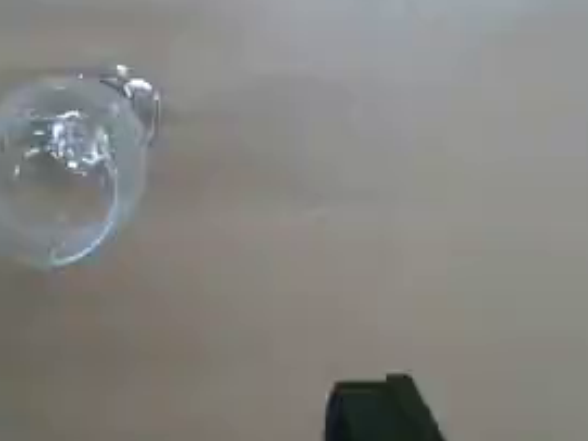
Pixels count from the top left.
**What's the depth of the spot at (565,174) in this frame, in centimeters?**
Close to 55.5 centimeters.

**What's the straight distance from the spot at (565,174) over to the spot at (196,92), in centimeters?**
Estimated: 24.1 centimeters.

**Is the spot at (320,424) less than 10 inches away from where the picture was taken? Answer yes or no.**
no

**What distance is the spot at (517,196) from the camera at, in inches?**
It's about 21.9 inches away.

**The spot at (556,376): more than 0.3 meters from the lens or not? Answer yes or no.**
yes

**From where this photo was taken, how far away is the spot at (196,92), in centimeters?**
Roughly 51.4 centimeters from the viewpoint.

